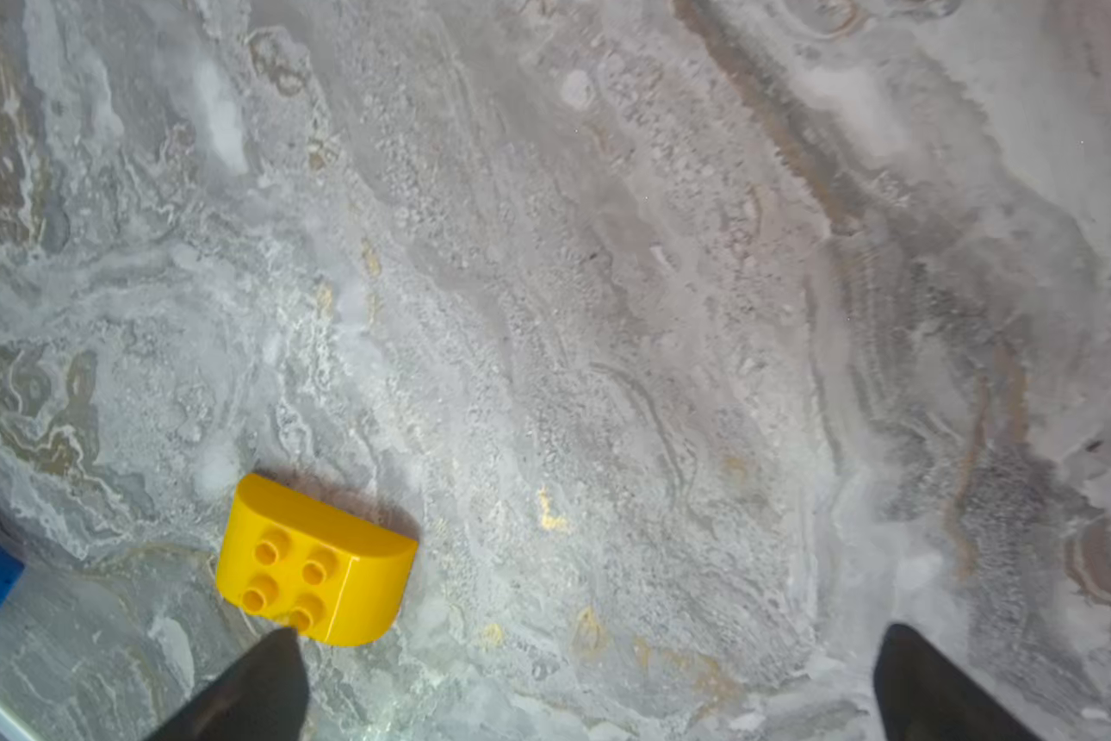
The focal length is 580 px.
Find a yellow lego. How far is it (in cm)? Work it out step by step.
Location: (313, 569)
Edge pixels: (226, 533), (400, 604)
Size in the image = √((400 - 226)² + (604 - 533)²) = 188 px
Physical size ≈ 6.0 cm
Distance from the camera = focal length × physical size / size in the image = 580 × 6.0 / 188 = 18.5 cm
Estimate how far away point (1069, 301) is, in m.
0.170
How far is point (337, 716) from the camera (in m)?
0.214
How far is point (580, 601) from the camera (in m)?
0.198
